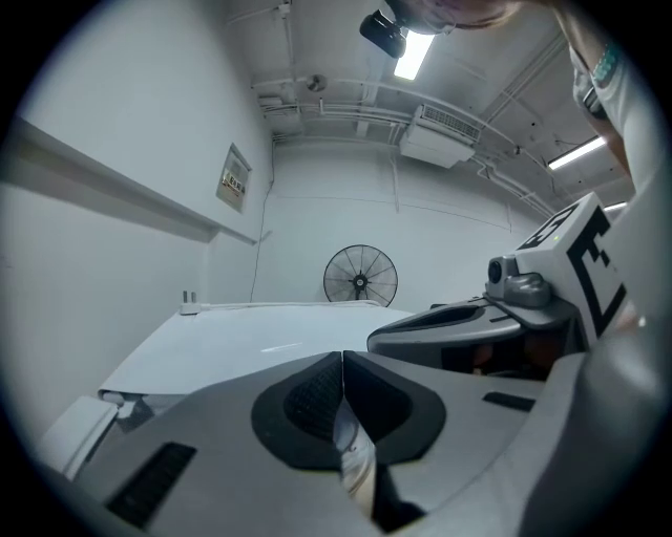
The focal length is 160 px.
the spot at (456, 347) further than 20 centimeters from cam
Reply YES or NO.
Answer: NO
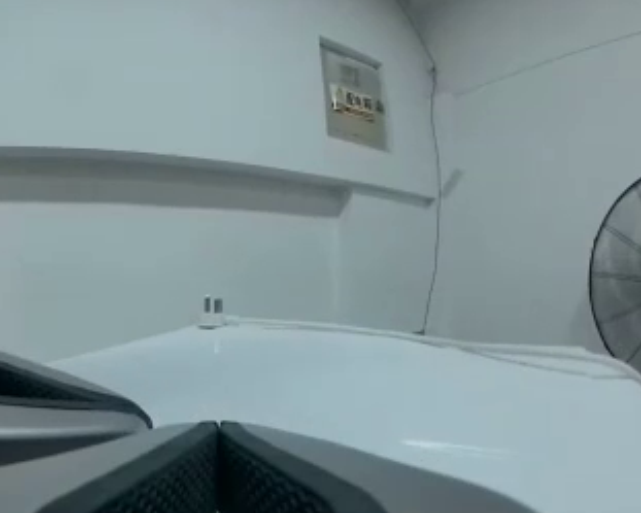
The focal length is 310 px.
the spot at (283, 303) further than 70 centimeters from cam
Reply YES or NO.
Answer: YES
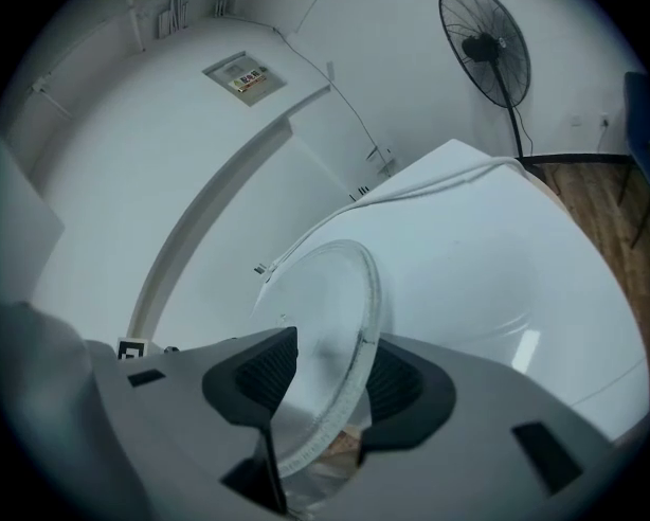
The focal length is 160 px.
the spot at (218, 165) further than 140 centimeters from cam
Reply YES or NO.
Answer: NO
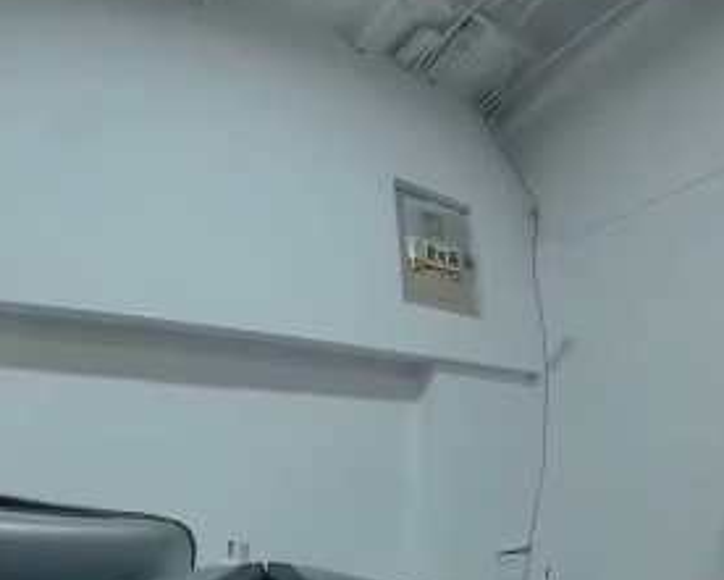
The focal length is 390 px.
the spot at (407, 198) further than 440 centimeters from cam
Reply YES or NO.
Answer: NO
